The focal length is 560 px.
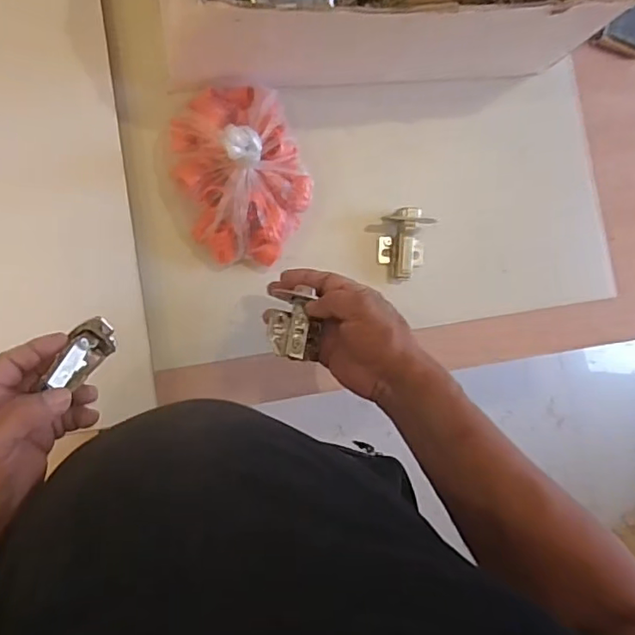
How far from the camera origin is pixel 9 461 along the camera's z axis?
34.4 centimetres

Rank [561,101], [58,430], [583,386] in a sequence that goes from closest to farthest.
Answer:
[58,430], [561,101], [583,386]

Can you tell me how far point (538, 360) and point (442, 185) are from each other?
993 mm

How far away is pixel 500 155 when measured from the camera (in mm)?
698

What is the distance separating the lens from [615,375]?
64.16 inches

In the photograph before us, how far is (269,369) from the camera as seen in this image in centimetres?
60.1

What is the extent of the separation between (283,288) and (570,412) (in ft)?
4.113

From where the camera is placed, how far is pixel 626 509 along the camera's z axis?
1.621 metres

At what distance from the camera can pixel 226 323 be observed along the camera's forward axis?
0.600m

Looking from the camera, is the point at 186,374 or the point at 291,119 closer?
the point at 186,374

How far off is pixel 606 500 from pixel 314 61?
144.3 centimetres

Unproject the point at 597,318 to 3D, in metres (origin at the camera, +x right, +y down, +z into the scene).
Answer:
(0.323, -0.001, 0.737)

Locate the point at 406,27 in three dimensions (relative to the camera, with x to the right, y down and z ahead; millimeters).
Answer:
(83, -297, 586)

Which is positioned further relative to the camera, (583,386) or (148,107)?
(583,386)

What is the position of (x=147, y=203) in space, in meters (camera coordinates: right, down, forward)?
(-0.191, -0.125, 0.579)

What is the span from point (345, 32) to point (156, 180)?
0.808ft

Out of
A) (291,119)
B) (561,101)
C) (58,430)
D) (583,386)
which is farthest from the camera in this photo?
(583,386)

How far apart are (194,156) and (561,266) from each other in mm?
453

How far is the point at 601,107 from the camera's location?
73.5 centimetres

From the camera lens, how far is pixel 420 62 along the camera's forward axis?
0.639 metres

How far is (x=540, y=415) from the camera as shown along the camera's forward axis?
1.556 meters

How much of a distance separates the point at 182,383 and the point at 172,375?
0.047 ft
